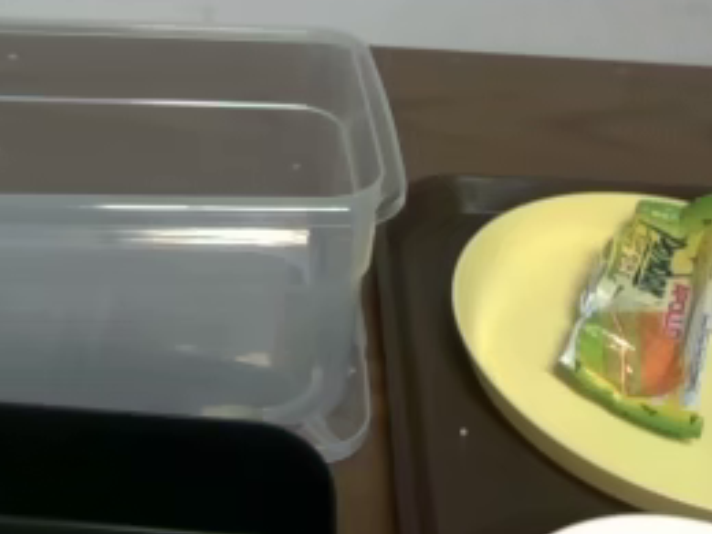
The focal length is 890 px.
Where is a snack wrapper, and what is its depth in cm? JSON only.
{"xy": [631, 360], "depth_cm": 34.4}
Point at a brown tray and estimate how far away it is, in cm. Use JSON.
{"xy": [486, 497], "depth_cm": 29.6}
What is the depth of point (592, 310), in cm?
36.7
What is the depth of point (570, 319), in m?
0.37
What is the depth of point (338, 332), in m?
0.29
